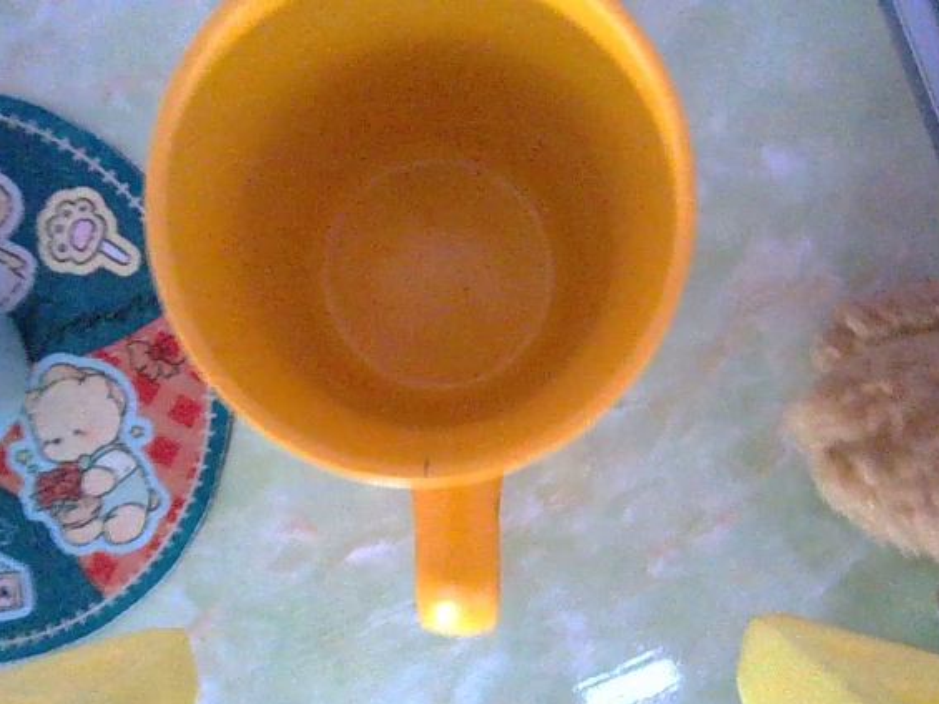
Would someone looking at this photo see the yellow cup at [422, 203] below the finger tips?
No.

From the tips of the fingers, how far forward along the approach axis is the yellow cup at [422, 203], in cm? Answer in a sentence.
In the gripper's forward direction, the gap from the tips to the yellow cup at [422, 203] measures 12.1cm.

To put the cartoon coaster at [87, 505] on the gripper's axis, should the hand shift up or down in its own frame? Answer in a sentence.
For pointing at the cartoon coaster at [87, 505], the required vertical shift in gripper coordinates is down.

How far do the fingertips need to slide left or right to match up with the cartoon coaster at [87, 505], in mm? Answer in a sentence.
Measured left/right from the fingertips, the cartoon coaster at [87, 505] sits 119mm to the left.

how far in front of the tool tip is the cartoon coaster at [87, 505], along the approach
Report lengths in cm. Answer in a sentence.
The approach-axis offset between the TCP and the cartoon coaster at [87, 505] is 10.2cm.

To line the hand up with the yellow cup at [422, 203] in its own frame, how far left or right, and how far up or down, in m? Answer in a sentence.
Aligning the claw with the yellow cup at [422, 203] in the gripper's own frame takes 0.011m to the left and 0.046m up.

